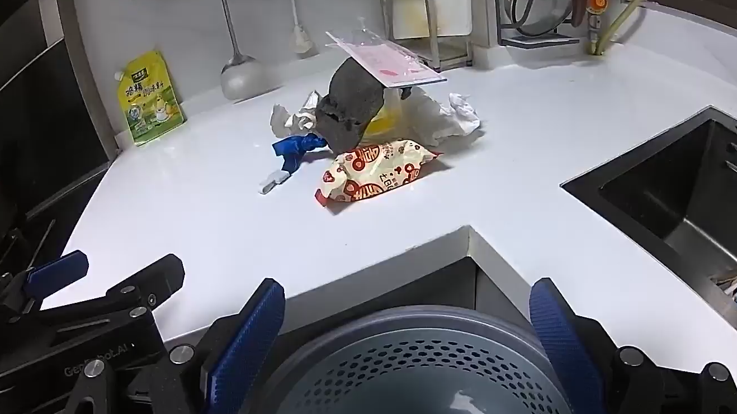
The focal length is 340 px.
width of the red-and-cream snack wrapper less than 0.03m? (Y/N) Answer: N
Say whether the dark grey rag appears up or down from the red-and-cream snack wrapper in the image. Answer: up
